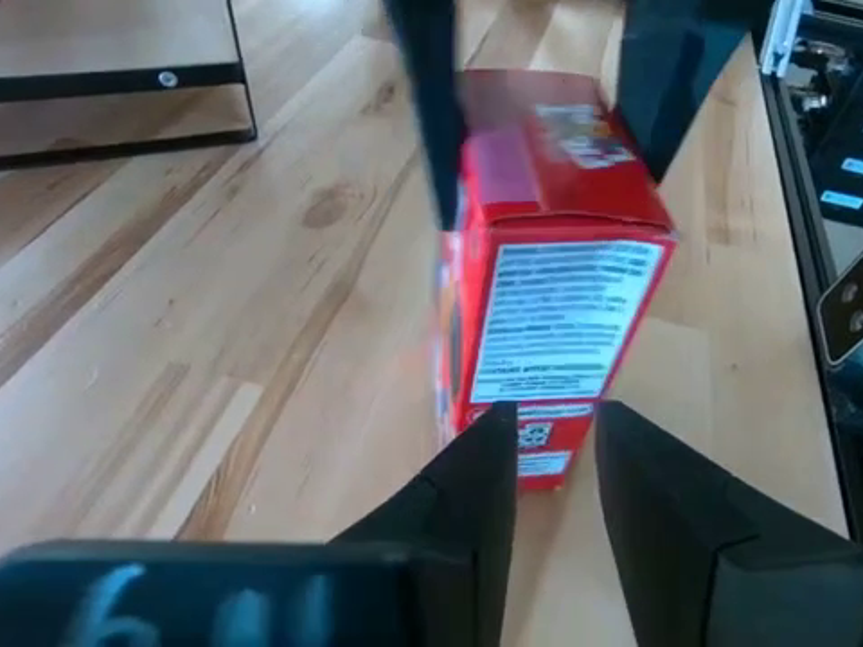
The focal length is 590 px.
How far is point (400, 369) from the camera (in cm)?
23.8
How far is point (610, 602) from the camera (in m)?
0.188
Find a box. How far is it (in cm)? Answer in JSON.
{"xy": [556, 248], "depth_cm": 12.0}
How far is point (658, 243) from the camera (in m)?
0.123
